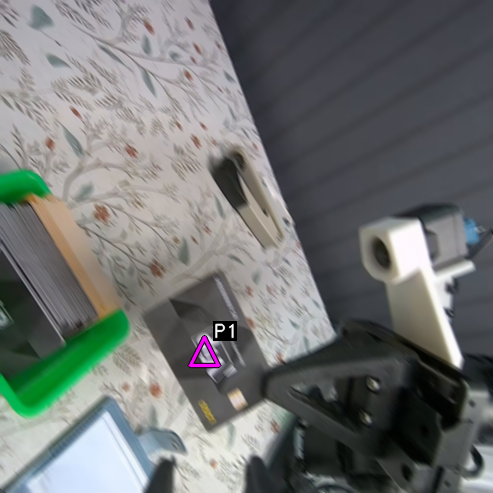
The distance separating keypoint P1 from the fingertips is 10.4 cm.
